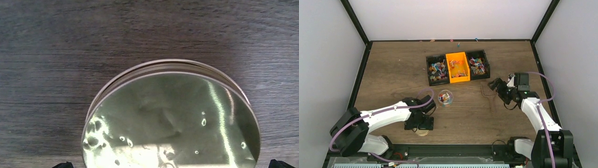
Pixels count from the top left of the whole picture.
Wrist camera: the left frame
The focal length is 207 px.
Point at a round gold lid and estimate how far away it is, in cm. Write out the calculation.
Pixel: (171, 139)
Edge pixels: (82, 136), (259, 136)
Span in pixels = 259 - 82 = 177 px
Real span ≈ 7.8 cm
Depth = focal length · real span / span in pixels = 207 · 7.8 / 177 = 9.1 cm
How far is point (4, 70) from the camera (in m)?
0.09
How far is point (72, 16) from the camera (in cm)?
7.8
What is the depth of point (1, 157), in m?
0.11
